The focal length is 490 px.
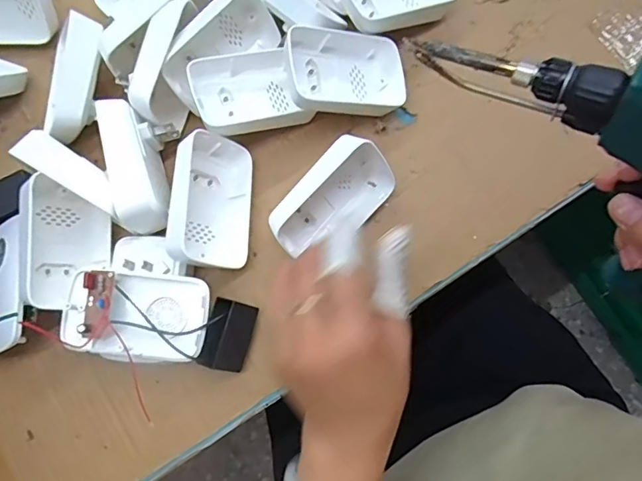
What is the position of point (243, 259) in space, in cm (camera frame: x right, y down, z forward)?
(-5.7, 1.4, 35.7)

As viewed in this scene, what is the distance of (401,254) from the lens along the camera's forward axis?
11.58 inches

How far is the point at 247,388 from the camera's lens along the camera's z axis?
1.161 feet

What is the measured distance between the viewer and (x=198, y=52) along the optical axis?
0.385 m

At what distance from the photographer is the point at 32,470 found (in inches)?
13.66

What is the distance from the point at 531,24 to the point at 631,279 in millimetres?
231

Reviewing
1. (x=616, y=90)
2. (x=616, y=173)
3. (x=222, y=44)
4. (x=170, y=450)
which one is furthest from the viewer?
(x=222, y=44)

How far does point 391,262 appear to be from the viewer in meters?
0.290

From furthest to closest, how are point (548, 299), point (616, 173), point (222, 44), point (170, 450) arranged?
point (548, 299)
point (222, 44)
point (170, 450)
point (616, 173)

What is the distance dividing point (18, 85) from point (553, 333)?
549 mm

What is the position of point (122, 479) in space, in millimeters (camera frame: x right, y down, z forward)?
(-141, 170, 345)

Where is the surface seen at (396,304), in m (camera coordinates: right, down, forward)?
(0.045, 0.038, 0.291)

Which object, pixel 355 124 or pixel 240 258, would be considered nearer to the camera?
pixel 240 258

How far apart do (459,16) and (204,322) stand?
32.3 centimetres

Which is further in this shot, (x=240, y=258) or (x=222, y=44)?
(x=222, y=44)

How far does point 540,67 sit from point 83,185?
0.941 ft

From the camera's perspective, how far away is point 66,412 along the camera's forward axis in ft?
1.162

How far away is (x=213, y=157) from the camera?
1.227ft

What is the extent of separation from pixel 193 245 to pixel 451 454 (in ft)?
0.786

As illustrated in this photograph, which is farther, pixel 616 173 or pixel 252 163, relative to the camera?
pixel 252 163

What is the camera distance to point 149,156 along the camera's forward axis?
1.146ft

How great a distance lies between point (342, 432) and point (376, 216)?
0.167 meters

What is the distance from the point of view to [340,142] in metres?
0.347
